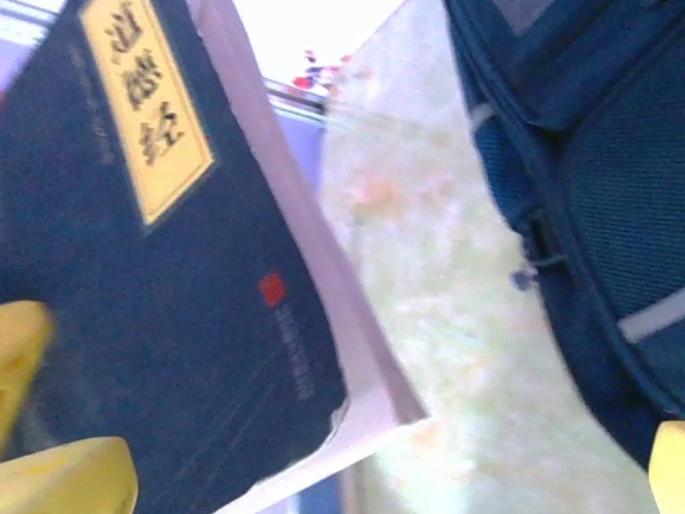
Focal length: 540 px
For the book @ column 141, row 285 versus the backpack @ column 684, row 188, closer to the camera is the book.
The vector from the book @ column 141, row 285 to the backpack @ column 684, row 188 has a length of 194 mm.
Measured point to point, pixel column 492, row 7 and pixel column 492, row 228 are 145 mm apart.
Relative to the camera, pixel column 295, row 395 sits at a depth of 114 mm.
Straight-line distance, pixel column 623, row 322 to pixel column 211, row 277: 169 mm.
